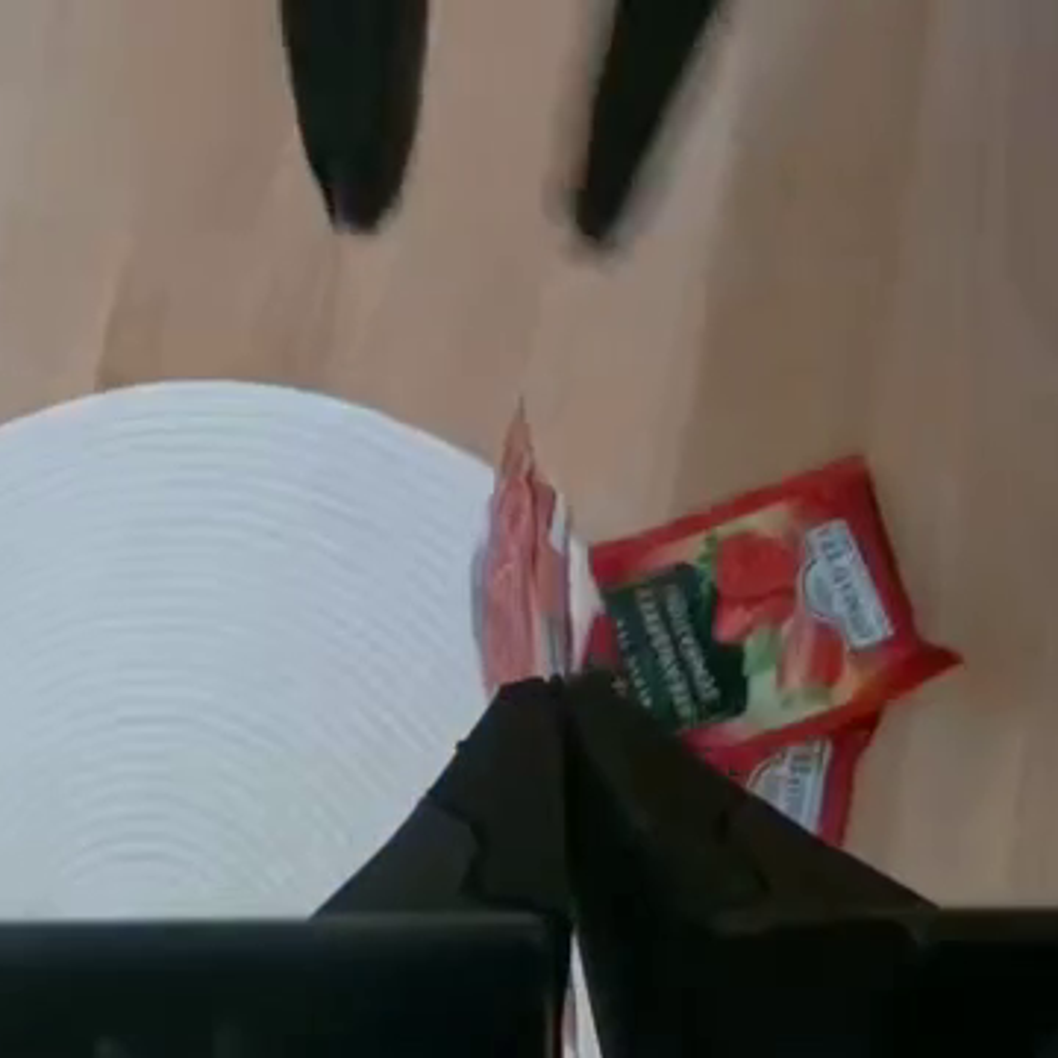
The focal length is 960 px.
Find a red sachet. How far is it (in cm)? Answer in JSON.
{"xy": [756, 627], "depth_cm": 24.0}
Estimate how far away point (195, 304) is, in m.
0.300
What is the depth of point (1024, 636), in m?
0.229
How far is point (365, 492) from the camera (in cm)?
27.5
